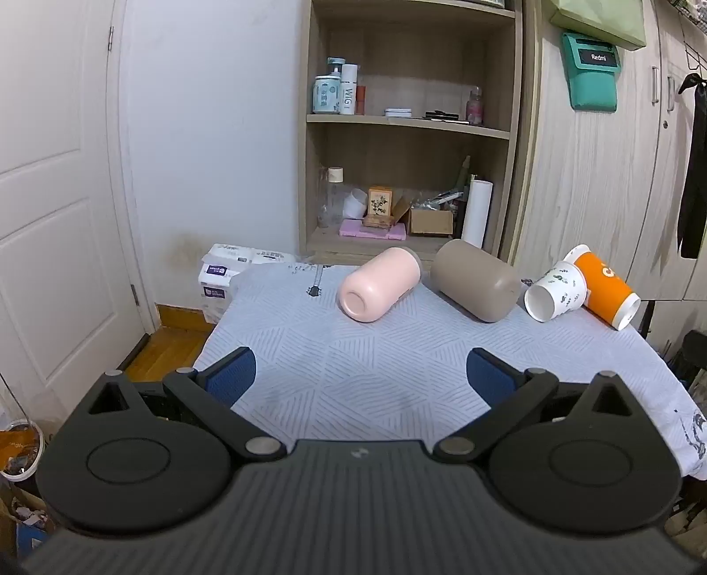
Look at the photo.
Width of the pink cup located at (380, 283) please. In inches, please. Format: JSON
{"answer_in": 2.3}

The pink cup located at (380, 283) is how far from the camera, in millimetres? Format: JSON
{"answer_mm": 362}

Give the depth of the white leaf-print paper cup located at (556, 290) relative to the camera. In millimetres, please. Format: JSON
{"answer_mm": 370}

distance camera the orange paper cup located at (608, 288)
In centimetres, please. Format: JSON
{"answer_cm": 37.7}

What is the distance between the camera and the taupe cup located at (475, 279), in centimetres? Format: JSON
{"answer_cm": 37.3}

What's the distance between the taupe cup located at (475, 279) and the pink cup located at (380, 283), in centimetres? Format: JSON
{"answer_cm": 11.5}

